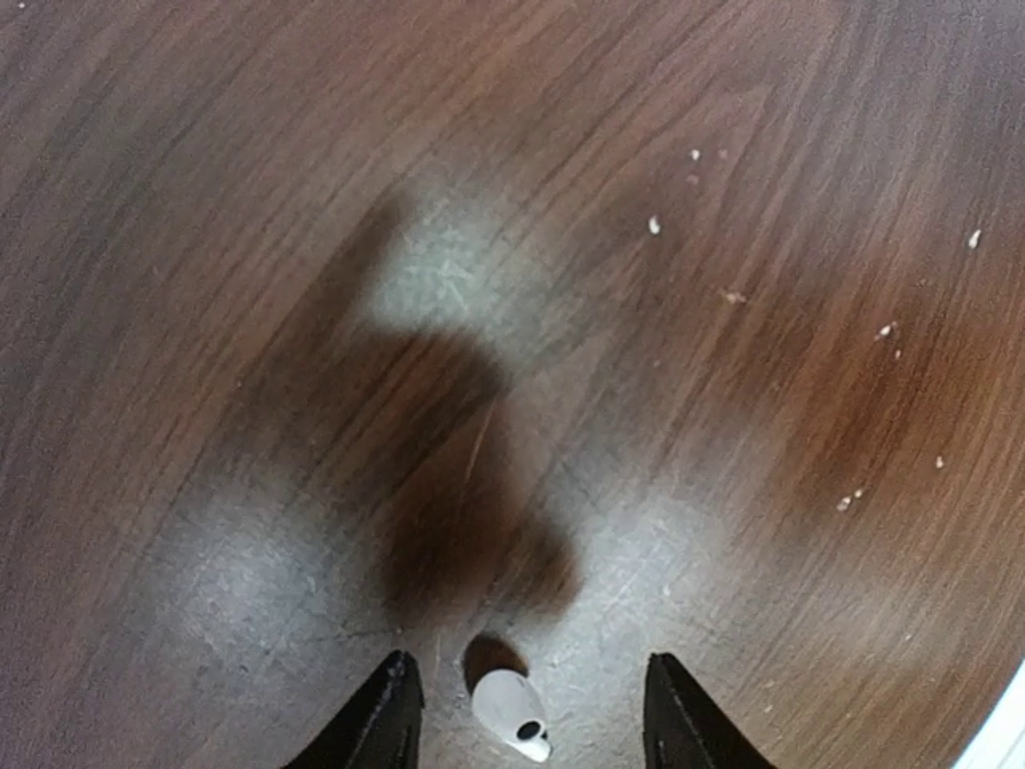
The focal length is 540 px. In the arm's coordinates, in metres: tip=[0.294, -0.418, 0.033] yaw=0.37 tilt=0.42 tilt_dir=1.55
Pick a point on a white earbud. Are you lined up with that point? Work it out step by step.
White earbud: at (506, 705)
Going straight down, the gripper lands at: (515, 631)
Error right in the image ≈ -0.003 m
Error up in the image ≈ -0.013 m
Image right, in the arm's axes = (cos(yaw), sin(yaw)) = (cos(0.37), sin(0.37)) = (0.932, 0.362)
Image up, in the arm's axes = (-sin(yaw), cos(yaw)) = (-0.362, 0.932)
Move = error right × image right + error up × image up = -0.003 × (0.932, 0.362) + (-0.013) × (-0.362, 0.932) = (0.002, -0.013) m
Goal = tip + move = (0.294, -0.418) + (0.002, -0.013) = (0.296, -0.431) m
Distance to move = √(0.002² + (-0.013)²) = 0.013 m
Lined up (within 0.02 m)? 0.013 < 0.02, so yes
